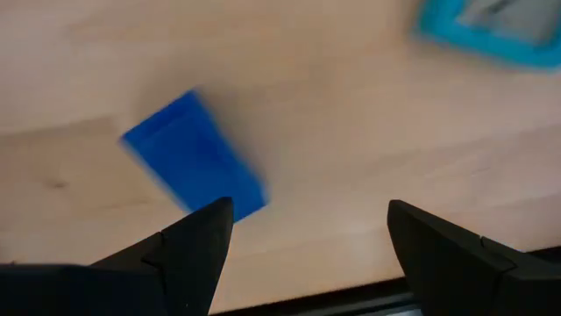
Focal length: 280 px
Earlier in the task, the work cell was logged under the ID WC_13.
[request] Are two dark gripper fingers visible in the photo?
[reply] Yes, two are visible.
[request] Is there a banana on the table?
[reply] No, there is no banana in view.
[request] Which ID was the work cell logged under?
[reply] The work cell was logged under the ID WC_13.
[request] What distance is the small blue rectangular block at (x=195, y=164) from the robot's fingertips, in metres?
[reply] 0.055
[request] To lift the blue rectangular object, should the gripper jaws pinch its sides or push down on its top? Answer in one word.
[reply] Pinch
